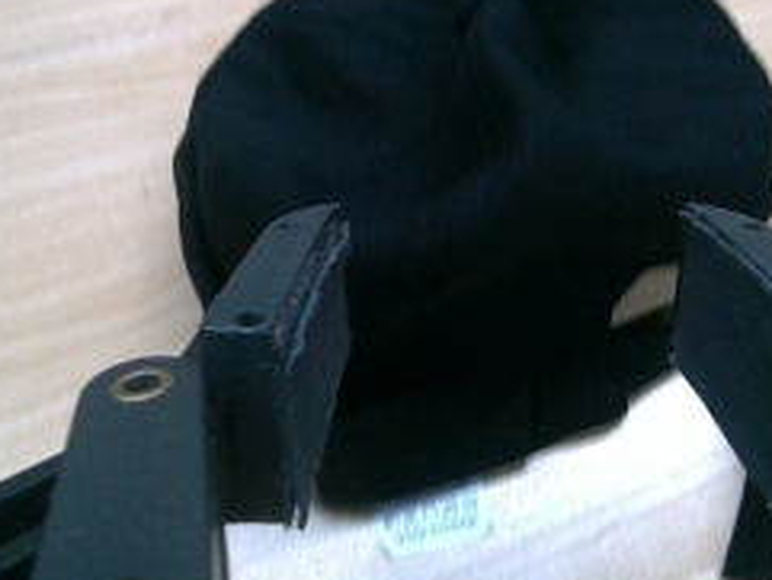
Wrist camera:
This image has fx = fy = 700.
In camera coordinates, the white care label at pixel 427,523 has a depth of 7.1 inches.
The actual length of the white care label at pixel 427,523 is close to 1.2 inches.
